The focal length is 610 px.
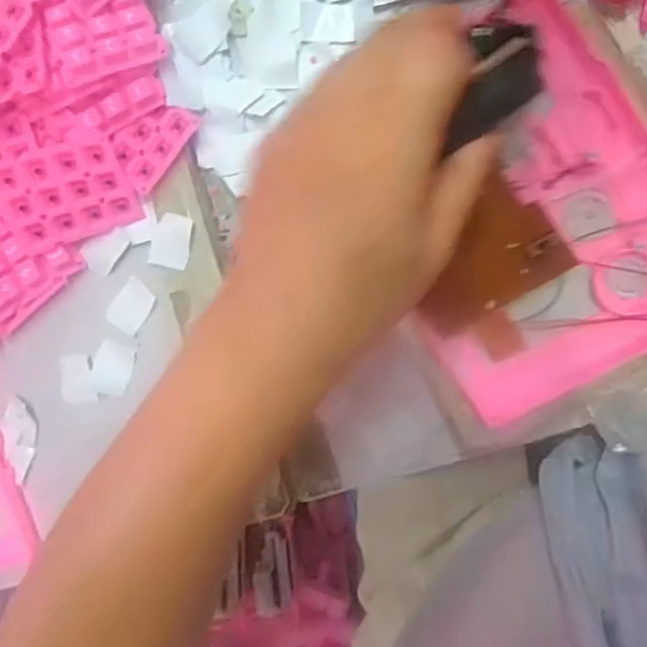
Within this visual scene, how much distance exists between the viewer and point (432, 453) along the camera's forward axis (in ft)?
1.142

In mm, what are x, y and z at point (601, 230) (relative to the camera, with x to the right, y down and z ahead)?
(125, -42, 249)

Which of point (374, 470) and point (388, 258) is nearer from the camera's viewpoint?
point (388, 258)

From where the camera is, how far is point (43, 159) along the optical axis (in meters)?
0.319

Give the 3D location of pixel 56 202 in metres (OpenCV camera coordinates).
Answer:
(-0.131, -0.066, 0.330)

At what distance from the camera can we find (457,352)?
29.4 cm

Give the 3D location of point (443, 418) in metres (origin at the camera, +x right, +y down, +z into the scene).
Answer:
(0.070, 0.049, 0.341)

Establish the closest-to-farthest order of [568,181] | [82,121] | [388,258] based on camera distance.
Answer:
1. [388,258]
2. [568,181]
3. [82,121]

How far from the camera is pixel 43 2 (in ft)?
0.999

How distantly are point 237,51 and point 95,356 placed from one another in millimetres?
185

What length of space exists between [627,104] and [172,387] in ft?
0.692

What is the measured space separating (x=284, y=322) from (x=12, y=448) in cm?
23.6

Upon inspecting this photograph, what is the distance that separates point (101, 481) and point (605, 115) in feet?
0.817

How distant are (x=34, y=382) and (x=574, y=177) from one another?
311 mm

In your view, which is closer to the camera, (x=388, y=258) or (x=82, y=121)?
(x=388, y=258)

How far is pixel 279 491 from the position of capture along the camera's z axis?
0.356m

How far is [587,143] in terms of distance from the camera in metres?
0.236

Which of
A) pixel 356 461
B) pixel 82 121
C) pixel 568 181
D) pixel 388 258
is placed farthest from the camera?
pixel 356 461

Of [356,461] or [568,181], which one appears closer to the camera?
[568,181]

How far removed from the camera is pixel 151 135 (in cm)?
32.9

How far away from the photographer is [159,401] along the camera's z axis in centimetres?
24.6

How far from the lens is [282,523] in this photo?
0.793m

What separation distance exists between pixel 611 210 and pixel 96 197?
25.7 cm
